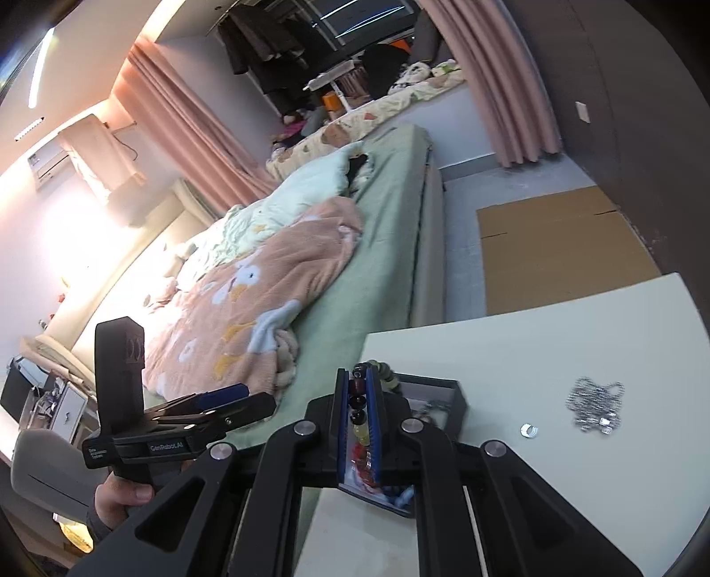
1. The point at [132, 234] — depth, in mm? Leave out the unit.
1597
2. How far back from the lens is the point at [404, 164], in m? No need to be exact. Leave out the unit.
0.85
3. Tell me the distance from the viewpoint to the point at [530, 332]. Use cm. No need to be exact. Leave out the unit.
25
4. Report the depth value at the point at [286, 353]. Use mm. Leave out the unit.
414
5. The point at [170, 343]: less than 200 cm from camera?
Yes.
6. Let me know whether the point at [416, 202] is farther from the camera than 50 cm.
Yes.
